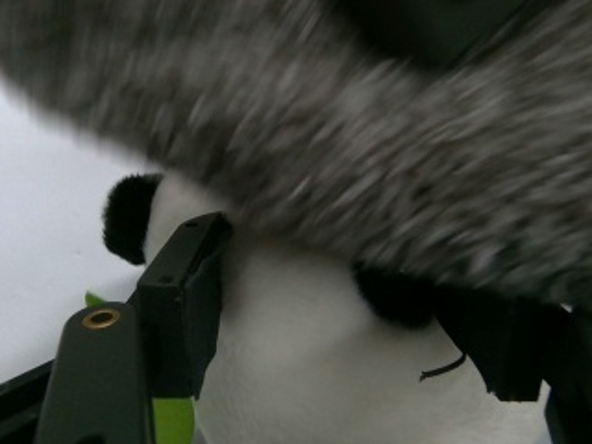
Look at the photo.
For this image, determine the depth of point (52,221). It's 7.3 in away.
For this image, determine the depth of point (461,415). It's 3.3 in away.
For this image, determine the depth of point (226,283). It's 3.4 in away.
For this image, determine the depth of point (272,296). It's 3.3 in away.
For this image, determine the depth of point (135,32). It's 2.4 in away.
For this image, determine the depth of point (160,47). It's 2.4 in away.
